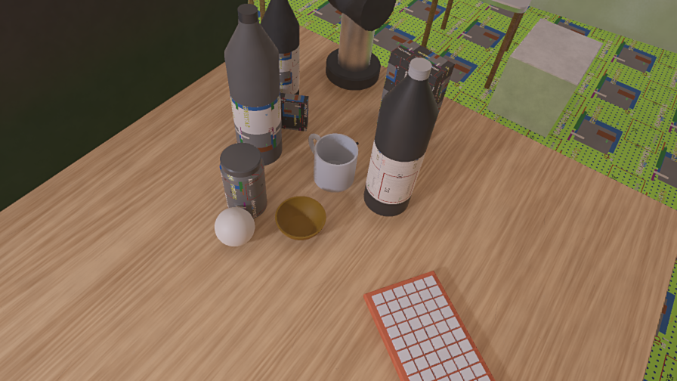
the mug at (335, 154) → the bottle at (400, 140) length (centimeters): 23.6
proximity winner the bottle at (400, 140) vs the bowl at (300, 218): bottle
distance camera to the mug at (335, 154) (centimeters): 91.2
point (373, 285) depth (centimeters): 77.1
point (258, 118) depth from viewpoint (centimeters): 80.8
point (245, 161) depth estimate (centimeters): 73.8
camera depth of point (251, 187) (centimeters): 75.7
